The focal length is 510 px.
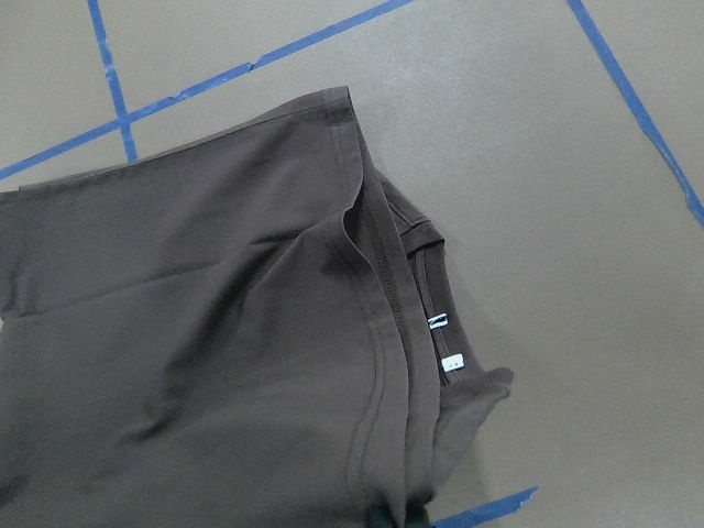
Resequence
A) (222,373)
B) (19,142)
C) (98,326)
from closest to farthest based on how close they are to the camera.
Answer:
(222,373) < (98,326) < (19,142)

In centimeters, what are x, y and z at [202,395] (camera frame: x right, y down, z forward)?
(-11.0, 9.7, 37.2)

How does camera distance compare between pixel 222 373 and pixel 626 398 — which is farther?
pixel 222 373

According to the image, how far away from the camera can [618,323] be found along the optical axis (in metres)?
0.349

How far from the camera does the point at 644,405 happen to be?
334mm

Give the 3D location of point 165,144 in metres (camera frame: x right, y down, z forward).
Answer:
(-0.164, -0.103, 0.445)

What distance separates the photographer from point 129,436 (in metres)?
0.371

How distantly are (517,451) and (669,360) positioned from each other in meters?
0.118

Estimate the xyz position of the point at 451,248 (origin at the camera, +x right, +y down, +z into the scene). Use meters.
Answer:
(0.073, -0.011, 0.380)

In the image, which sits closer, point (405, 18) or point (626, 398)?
point (626, 398)

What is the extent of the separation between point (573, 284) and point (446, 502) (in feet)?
0.570

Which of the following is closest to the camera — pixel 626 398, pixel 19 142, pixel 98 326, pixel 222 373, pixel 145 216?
pixel 626 398

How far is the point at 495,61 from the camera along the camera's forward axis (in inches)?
16.21

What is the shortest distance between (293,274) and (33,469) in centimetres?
24.3

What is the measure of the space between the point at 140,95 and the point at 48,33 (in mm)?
135

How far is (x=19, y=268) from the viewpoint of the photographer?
0.432 metres

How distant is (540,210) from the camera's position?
37.6 centimetres

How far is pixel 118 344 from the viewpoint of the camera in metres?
0.389

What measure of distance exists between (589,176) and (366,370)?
0.217 m

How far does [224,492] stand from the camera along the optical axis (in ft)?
1.120

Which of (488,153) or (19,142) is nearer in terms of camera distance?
(488,153)

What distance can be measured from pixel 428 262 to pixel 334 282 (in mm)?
70

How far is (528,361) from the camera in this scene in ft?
1.156
